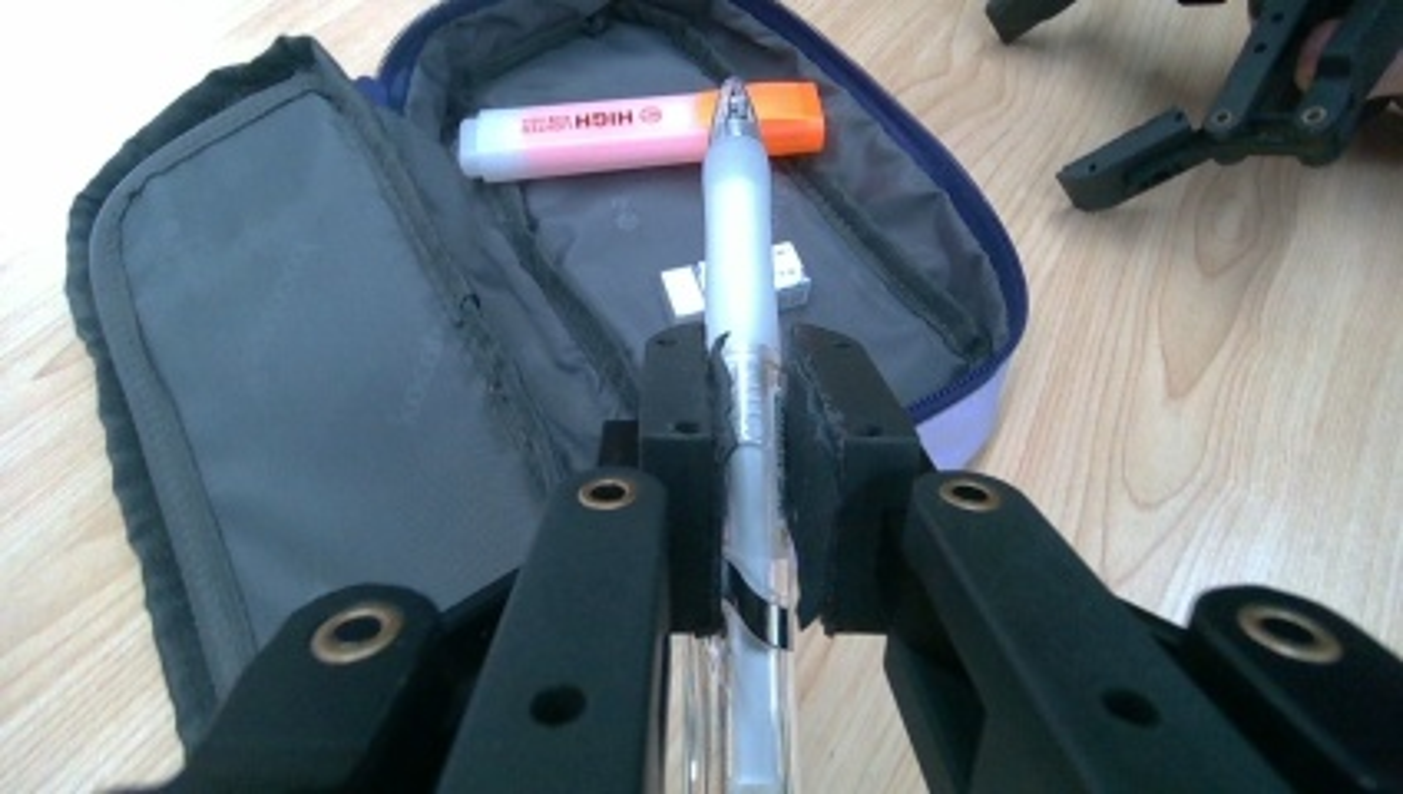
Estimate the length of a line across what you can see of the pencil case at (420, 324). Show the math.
True span: about 26.0 cm
Edges: (106, 437), (934, 140)
Span in the image = sqrt((934 - 106)^2 + (437 - 140)^2) = 880 px
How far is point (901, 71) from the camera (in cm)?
29.6
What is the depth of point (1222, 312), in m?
0.242
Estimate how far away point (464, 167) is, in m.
0.235
